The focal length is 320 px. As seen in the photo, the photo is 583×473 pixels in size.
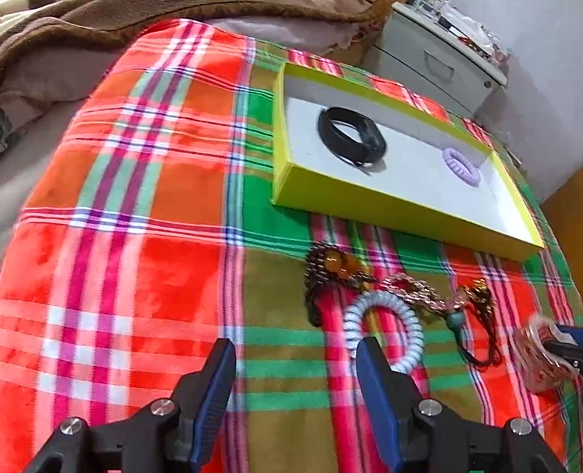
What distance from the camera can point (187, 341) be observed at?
0.131 m

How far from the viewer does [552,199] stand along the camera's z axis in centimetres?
112.8

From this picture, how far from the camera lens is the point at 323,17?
55.3 cm

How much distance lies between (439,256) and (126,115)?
0.838 ft

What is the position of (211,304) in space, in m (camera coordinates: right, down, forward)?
(-0.038, 0.032, 0.145)

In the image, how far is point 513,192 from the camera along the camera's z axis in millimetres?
301

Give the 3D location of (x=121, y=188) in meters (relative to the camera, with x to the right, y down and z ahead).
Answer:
(-0.096, -0.029, 0.162)

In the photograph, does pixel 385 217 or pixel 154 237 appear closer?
pixel 154 237

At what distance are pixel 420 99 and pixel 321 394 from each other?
421mm

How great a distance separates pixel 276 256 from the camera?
172 millimetres

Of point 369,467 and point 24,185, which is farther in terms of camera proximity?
point 24,185

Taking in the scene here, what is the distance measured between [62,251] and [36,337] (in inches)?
1.77

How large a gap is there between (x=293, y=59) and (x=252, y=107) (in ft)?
0.453

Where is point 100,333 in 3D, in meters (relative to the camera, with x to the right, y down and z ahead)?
(-0.084, 0.041, 0.117)

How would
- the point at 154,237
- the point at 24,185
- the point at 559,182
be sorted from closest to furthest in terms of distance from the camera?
the point at 154,237, the point at 24,185, the point at 559,182

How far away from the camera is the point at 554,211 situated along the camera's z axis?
110.2 centimetres

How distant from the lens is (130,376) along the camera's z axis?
0.113 metres

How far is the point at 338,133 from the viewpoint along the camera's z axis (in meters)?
0.237

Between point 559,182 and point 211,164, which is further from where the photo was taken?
point 559,182

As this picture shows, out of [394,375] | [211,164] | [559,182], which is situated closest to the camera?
[394,375]

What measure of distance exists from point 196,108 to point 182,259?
13.3cm

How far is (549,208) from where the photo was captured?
1.138m

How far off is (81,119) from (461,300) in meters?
0.296
